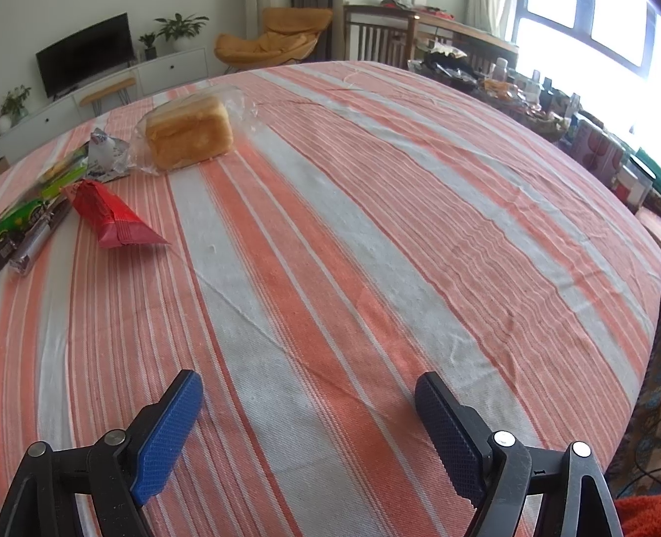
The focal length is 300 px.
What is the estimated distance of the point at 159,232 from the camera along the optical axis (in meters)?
0.171

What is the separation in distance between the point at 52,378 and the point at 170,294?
8.5cm

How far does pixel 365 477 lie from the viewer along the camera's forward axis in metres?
0.091

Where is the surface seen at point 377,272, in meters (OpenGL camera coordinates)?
(0.024, -0.002, -0.157)

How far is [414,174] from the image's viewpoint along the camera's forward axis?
22.9 cm

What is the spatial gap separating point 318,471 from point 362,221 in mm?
139

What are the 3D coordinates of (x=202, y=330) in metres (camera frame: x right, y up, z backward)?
(-0.058, -0.028, -0.129)

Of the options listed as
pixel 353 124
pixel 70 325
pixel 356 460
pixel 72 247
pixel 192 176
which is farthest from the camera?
pixel 353 124

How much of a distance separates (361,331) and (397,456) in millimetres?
57

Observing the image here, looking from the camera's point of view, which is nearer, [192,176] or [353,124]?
[192,176]

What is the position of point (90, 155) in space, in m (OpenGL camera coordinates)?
(-0.222, 0.114, -0.206)

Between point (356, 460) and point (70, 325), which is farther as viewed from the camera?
point (70, 325)

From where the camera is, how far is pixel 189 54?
190.0cm

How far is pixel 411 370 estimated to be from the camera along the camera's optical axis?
0.400 feet

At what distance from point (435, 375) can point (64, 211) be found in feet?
0.949

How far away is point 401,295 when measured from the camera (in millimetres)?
148

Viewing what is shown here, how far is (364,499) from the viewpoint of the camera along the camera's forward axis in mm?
86

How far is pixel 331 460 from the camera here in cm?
9.6

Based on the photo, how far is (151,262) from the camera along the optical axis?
0.154 m

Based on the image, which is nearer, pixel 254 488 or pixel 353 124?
pixel 254 488

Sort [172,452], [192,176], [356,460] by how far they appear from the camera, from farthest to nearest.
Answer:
[192,176] > [356,460] > [172,452]

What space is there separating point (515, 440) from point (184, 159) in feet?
0.886

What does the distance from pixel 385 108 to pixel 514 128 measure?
222 millimetres
